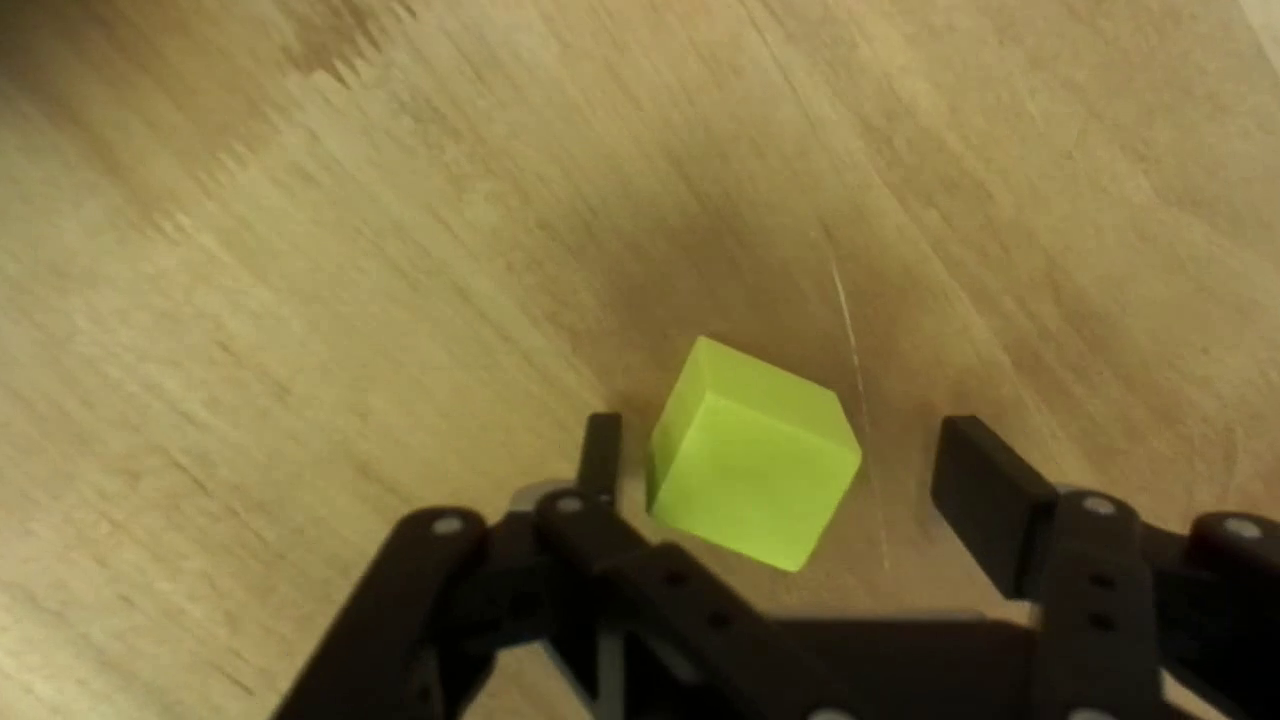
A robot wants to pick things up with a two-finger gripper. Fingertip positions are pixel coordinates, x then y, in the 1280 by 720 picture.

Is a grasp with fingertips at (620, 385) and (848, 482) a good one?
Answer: Yes

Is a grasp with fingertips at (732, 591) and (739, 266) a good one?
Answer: Yes

